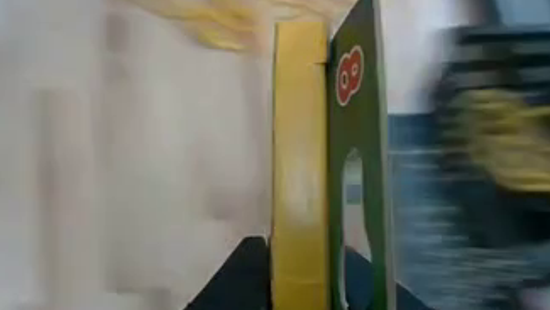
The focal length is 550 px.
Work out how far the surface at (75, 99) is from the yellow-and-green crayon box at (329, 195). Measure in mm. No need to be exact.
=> Around 355 millimetres.
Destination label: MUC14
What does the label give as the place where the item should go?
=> MUC14
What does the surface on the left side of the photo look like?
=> It is a pale, light-toned surface with faint pinkish-beige streaks.
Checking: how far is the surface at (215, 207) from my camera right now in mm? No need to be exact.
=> Around 406 millimetres.
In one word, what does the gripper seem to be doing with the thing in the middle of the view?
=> Holding
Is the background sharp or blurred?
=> The background is heavily blurred, as if the camera was moving.
